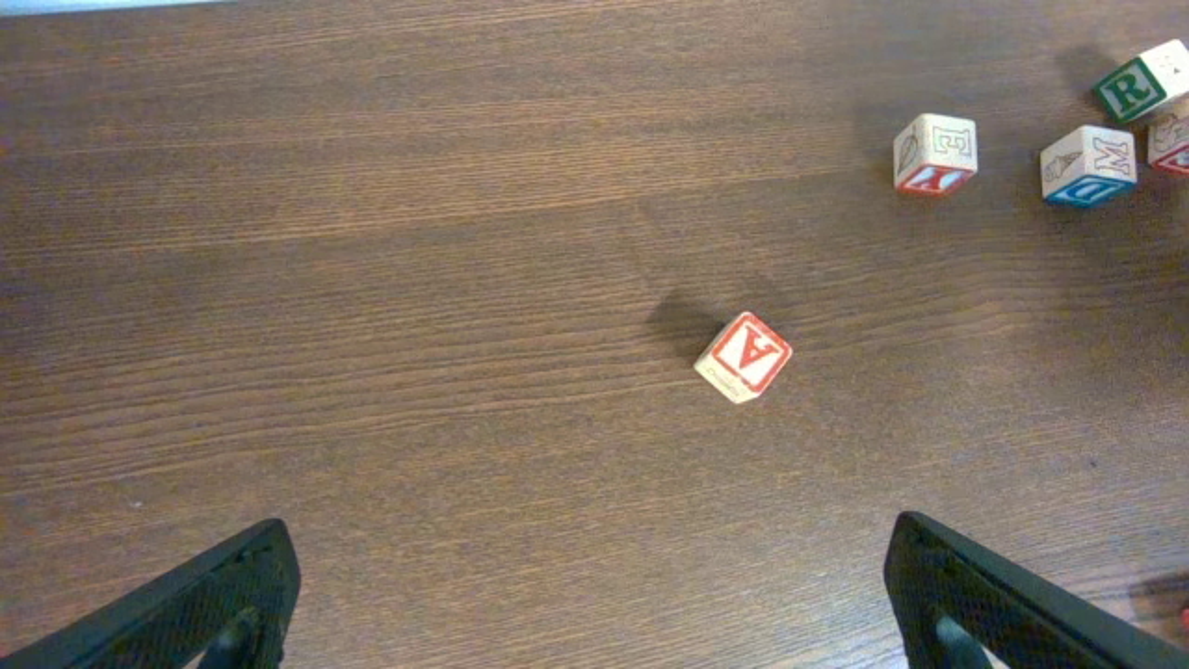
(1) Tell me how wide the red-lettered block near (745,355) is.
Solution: Best guess: 1.3 inches.
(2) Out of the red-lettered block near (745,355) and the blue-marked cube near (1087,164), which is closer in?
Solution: The red-lettered block.
